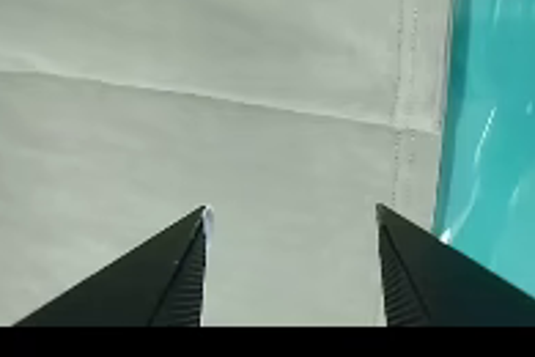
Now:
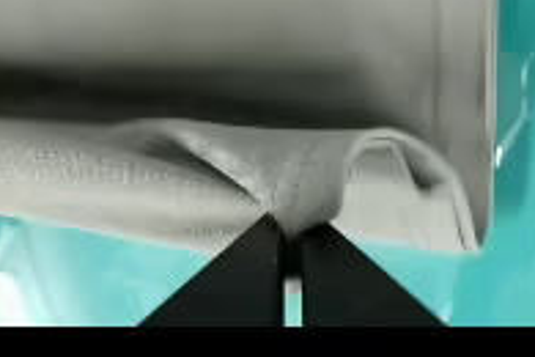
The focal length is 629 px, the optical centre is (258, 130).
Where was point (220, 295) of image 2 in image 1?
on the gripper
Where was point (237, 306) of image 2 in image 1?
on the gripper
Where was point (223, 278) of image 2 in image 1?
on the gripper
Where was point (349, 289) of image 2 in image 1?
on the gripper
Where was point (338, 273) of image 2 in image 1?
on the gripper
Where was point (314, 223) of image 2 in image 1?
on the gripper
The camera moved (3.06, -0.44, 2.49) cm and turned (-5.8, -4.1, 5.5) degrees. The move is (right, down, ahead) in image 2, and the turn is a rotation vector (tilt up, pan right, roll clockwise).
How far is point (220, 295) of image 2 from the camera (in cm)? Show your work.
Match in image 1: it moves with the camera, so can't triangulate
Depth ≈ 11.5 cm
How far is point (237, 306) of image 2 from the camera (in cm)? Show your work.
Match in image 1: it moves with the camera, so can't triangulate
Depth ≈ 11.1 cm
